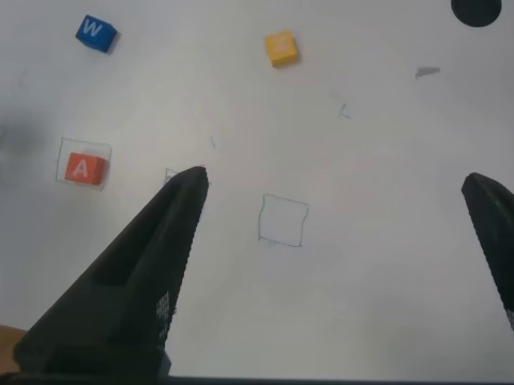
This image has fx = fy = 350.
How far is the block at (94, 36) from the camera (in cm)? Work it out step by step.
True span ≈ 3.1 cm
Endpoints: (90, 46), (102, 21)
Span in the image = √((102 − 90)² + (46 − 21)²) = 28 px
Distance = focal length × true span / span in the image = 350 × 3.1 / 28 = 38.8 cm
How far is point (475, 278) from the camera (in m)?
0.37
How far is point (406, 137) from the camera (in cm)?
38.6
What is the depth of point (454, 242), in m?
0.38
